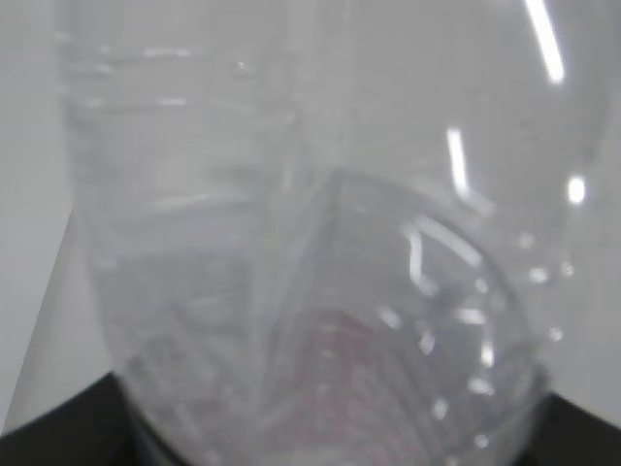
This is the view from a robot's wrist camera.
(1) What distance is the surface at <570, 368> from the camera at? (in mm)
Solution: 313
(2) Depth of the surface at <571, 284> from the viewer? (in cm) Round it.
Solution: 34
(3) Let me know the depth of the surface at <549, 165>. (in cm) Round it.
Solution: 37
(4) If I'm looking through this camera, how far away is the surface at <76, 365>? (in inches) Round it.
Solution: 16
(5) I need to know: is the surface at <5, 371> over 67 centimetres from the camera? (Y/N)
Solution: N
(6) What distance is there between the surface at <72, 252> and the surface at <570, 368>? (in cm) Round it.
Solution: 38
